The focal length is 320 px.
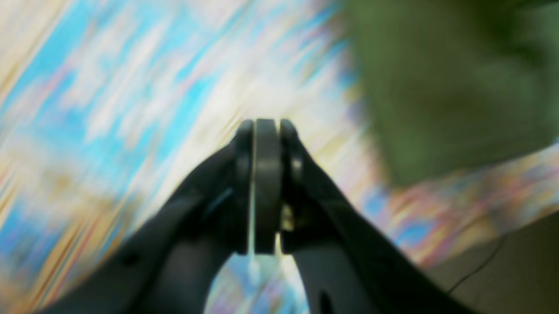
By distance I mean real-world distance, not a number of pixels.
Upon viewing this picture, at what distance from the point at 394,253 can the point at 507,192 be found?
18.4 centimetres

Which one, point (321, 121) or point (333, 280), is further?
point (321, 121)

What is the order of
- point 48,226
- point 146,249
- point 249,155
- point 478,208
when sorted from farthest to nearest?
1. point 478,208
2. point 48,226
3. point 249,155
4. point 146,249

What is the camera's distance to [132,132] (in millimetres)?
162

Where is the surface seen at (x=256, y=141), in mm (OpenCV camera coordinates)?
(-8, -5, 102)

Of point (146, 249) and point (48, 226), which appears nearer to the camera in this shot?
point (146, 249)

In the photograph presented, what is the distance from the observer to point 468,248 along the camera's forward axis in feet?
0.634

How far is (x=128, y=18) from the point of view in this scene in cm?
16.9

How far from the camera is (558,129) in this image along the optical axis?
213 millimetres

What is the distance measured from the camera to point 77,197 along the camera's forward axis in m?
0.153

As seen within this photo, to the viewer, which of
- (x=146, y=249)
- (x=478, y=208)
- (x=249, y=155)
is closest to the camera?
(x=146, y=249)

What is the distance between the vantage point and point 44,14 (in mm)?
159

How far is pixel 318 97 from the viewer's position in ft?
0.611

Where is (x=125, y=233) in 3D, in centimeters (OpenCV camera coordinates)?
(-7.8, 3.8, 15.5)

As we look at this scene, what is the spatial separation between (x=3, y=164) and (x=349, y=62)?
0.634ft

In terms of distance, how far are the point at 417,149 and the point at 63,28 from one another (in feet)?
0.682

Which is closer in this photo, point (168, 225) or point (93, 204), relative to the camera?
point (168, 225)

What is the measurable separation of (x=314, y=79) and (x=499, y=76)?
12.6cm

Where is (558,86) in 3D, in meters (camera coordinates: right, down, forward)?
(0.189, -0.048, 0.220)

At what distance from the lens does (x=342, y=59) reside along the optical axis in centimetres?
19.3

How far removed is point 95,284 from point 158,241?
14 mm

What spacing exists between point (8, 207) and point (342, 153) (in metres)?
0.174

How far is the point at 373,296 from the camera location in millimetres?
57
